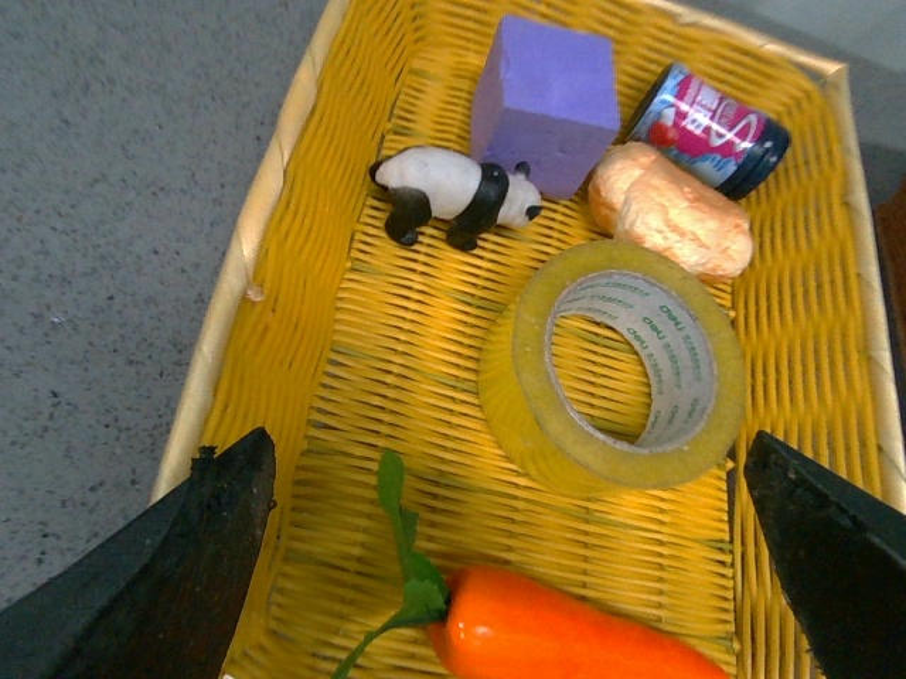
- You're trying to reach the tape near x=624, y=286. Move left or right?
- Confirmed: right.
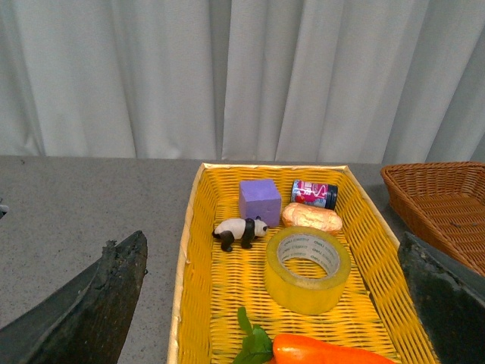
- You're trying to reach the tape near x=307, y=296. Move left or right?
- Confirmed: right.
